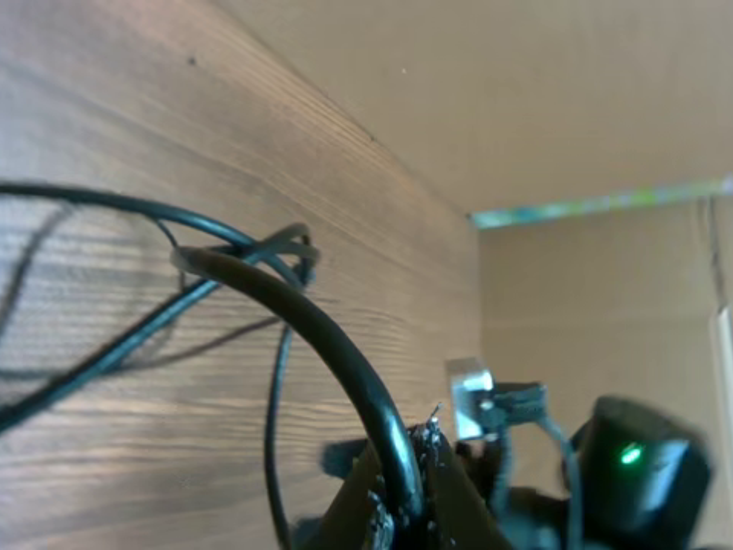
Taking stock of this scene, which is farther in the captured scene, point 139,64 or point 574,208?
point 574,208

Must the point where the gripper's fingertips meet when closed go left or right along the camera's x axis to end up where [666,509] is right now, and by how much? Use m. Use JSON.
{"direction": "right", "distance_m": 0.158}

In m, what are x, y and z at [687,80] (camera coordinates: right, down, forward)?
(0.395, -0.240, 0.570)

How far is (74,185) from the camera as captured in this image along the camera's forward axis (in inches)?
14.45

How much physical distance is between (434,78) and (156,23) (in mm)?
307

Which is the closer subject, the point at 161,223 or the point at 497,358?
the point at 161,223

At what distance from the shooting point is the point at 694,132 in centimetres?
68.2

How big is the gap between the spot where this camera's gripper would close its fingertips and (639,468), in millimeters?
232

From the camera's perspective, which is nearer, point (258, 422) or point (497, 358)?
point (258, 422)

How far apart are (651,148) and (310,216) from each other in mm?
543

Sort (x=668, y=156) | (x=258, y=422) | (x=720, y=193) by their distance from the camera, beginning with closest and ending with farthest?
(x=258, y=422)
(x=668, y=156)
(x=720, y=193)

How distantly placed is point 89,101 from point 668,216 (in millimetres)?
924

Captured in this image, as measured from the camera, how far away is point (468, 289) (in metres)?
0.988

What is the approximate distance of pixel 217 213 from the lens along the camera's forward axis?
0.473 meters

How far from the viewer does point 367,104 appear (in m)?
0.660

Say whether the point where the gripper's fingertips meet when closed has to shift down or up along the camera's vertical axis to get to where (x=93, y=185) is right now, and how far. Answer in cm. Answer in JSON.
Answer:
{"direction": "up", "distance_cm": 9.9}

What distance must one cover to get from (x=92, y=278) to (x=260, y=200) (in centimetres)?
19.0

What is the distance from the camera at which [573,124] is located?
68.1 centimetres

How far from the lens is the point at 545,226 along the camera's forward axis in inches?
39.93

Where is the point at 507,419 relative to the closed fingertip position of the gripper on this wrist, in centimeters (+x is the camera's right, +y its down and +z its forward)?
(7.2, 4.8, 18.0)

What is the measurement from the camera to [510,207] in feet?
3.254

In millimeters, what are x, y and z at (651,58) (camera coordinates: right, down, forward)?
(328, -250, 539)

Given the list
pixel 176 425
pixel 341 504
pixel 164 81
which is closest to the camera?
pixel 341 504

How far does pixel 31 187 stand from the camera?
1.128ft

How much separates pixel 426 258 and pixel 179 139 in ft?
1.586

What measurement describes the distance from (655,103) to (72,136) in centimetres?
65.2

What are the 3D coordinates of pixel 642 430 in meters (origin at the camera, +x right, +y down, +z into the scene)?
(0.156, 0.088, 0.265)
